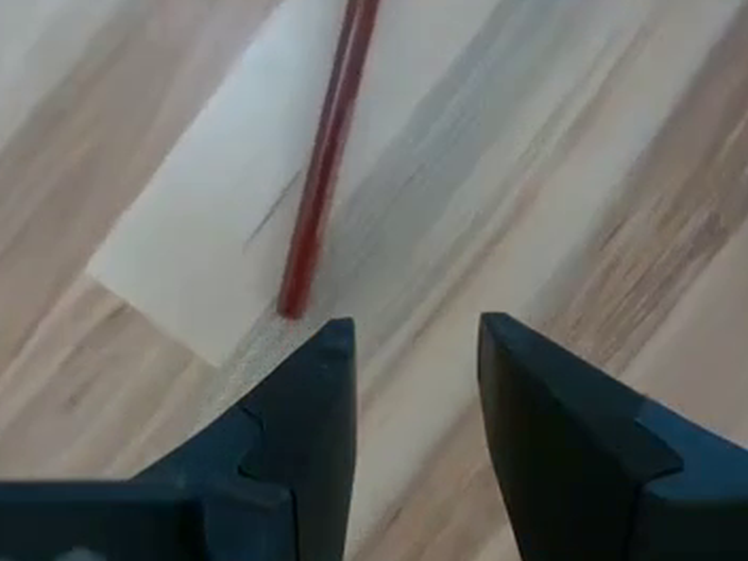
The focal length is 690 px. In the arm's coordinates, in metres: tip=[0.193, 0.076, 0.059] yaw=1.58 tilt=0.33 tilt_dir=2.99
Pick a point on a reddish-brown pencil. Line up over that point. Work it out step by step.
Reddish-brown pencil: at (298, 273)
Spot straight below the gripper: (376, 292)
Error right in the picture ≈ -0.020 m
Error up in the picture ≈ 0.005 m
Picture right, in the arm's axes = (cos(yaw), sin(yaw)) = (cos(1.58), sin(1.58)) = (-0.009, 1.000)
Picture up, in the arm's axes = (-sin(yaw), cos(yaw)) = (-1.000, -0.009)
Move = error right × picture right + error up × picture up = -0.020 × (-0.009, 1.000) + 0.005 × (-1.000, -0.009) = (-0.005, -0.020) m
Target = tip + move = (0.193, 0.076) + (-0.005, -0.020) = (0.188, 0.056) m
Distance to move = √((-0.005)² + (-0.020)²) = 0.021 m
Lined up to begin with (within 0.02 m)? 0.021 ≥ 0.02, so no
